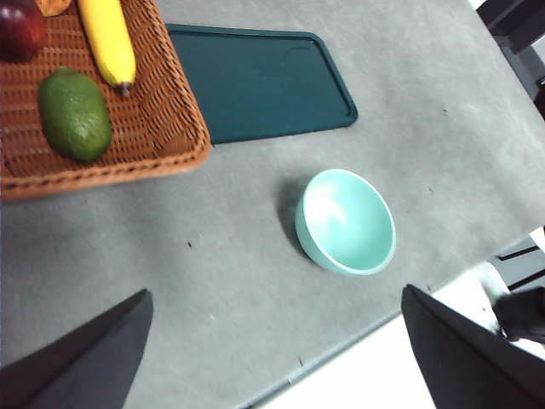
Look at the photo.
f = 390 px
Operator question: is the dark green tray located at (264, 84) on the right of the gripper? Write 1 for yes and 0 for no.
0
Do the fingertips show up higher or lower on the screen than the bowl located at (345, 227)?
Lower.
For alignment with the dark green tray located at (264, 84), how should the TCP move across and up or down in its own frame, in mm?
20 millimeters to the left, 41 millimeters up.
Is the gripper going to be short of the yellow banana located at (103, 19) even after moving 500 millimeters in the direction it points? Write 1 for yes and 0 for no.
0
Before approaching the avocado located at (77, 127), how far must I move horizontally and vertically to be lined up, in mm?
165 millimeters to the left, 20 millimeters up.
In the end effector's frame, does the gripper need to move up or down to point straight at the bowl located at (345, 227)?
Down.
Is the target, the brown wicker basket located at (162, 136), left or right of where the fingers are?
Left.
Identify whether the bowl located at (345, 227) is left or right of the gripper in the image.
Right.
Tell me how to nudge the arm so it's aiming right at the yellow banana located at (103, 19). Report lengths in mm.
170 millimeters to the left, 108 millimeters up.
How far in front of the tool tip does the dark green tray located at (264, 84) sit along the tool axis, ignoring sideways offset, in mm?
427 millimeters.
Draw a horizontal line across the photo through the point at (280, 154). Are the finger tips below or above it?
Below.
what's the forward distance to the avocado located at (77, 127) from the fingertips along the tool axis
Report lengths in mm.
213 millimeters.
